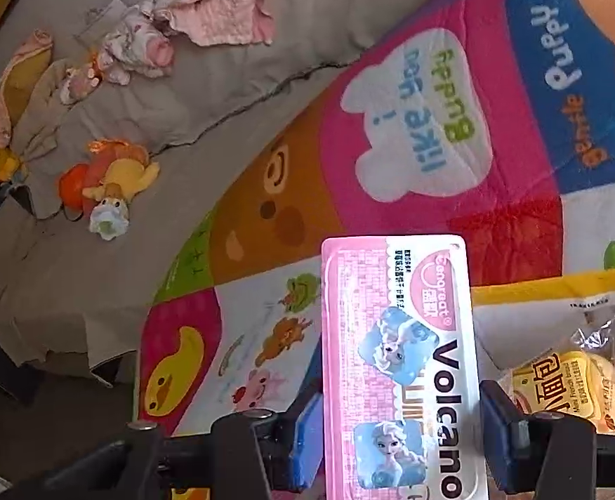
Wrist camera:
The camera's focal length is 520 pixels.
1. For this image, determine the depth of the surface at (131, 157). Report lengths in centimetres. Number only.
144.2
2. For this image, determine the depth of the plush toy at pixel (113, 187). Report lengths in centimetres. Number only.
133.8
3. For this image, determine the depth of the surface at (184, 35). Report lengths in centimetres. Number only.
120.5
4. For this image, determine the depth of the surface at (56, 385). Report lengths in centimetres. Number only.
192.9
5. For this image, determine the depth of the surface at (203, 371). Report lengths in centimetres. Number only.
57.9
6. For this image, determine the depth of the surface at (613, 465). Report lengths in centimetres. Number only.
7.8
